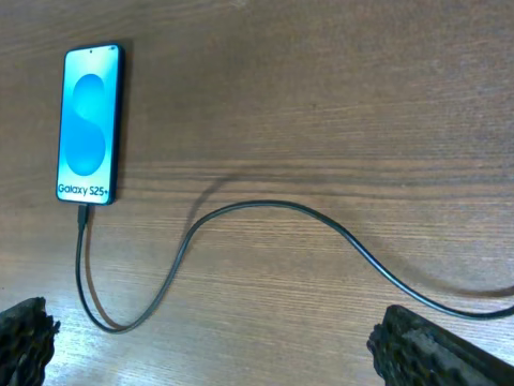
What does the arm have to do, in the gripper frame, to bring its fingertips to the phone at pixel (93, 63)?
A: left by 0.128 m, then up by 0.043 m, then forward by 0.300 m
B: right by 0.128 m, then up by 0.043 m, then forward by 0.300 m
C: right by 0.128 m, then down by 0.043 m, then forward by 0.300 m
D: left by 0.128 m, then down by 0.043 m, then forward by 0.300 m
A
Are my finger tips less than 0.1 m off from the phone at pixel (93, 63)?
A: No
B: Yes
A
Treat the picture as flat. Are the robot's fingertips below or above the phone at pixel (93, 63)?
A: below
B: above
A
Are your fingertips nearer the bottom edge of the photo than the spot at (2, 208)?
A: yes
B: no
A
